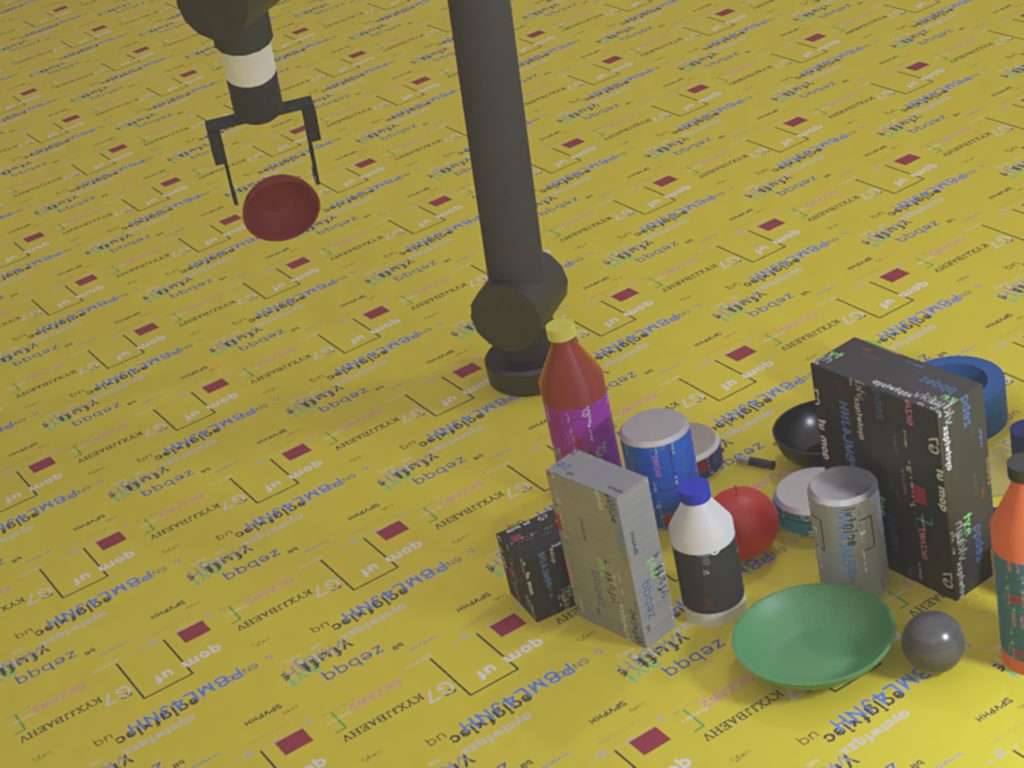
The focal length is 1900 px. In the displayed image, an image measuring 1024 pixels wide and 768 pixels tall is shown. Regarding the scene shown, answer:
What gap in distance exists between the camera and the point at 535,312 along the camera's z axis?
222.6cm

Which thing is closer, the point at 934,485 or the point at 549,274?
the point at 934,485

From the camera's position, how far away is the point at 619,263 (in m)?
2.554

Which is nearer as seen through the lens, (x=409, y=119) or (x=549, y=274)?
(x=549, y=274)

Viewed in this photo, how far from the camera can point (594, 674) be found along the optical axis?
180.2 centimetres

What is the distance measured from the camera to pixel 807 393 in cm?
216.8

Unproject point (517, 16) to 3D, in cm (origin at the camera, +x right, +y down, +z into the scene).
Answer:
(1.0, -68.5, 353.8)

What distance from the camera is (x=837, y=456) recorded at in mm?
1838

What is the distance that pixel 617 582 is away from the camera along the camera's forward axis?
1.802 meters

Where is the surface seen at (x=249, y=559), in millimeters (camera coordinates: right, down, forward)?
(-290, 194, 2097)

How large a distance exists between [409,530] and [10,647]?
17.56 inches

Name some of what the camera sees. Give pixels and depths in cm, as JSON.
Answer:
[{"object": "bottle", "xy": [576, 398], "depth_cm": 198.3}, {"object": "battery", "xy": [755, 462], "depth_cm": 205.0}]

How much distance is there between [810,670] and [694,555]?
0.152m

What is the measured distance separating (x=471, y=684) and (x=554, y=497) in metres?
0.198

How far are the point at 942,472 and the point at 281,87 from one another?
79.24 inches

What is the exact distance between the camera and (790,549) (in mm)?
1914

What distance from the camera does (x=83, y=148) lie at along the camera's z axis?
3379 millimetres

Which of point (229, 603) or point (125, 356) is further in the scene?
point (125, 356)
